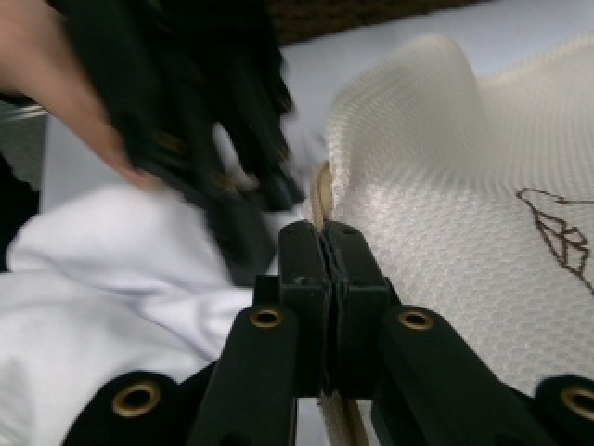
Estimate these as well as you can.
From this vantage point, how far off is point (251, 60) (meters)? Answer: 0.154 meters
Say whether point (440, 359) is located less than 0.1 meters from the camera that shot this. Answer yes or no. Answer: yes
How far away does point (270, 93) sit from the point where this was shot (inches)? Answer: 6.4 inches
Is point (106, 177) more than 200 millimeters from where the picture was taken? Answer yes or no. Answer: yes
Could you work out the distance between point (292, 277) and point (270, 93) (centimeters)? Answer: 10.2 centimeters
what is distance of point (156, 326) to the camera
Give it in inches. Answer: 8.2 inches
